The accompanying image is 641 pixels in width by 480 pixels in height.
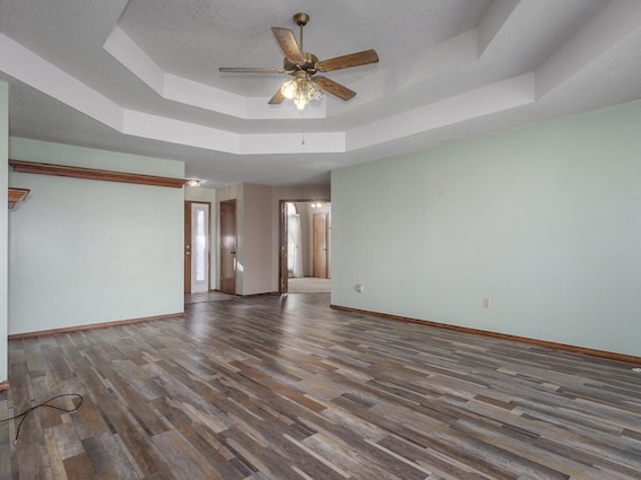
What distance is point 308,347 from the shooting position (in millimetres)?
3987

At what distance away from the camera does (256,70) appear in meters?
2.88

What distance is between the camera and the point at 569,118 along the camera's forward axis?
3858 millimetres

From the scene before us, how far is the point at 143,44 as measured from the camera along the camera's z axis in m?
3.36

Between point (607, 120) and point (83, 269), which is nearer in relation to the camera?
point (607, 120)

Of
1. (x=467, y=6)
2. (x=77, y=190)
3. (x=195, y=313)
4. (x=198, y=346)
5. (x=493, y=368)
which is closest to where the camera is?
(x=467, y=6)

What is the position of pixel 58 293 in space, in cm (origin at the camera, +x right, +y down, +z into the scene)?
(-352, 71, 468)

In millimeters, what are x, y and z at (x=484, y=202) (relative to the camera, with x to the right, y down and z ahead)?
(2189, -498, 4571)

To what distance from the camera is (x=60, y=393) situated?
9.09 feet

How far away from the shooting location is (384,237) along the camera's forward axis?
5.73 m

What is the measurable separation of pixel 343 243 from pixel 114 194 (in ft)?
12.4

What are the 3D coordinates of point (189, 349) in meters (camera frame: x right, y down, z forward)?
(-1.47, 1.23, 3.88)

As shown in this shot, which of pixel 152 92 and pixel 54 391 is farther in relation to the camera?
pixel 152 92

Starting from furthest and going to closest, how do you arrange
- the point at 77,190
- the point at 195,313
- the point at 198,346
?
the point at 195,313 > the point at 77,190 > the point at 198,346

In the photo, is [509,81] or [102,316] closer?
[509,81]

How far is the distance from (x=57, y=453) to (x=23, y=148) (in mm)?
4162

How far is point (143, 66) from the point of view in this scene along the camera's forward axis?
11.5ft

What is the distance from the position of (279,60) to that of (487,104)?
231 centimetres

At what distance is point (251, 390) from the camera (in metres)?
2.79

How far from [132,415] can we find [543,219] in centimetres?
451

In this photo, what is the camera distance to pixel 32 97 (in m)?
3.28

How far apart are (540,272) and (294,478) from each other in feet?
12.1

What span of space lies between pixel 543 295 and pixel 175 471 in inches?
161
